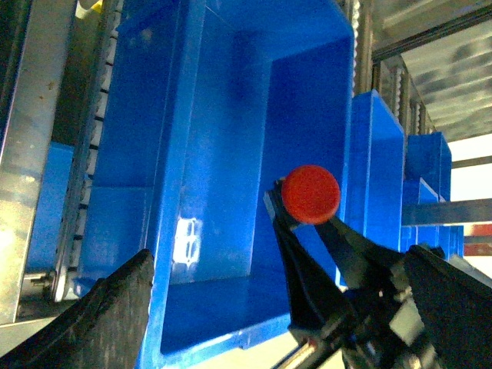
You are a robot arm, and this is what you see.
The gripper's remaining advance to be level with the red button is ninety millimetres.
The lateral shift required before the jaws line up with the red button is thirty-four millimetres right.
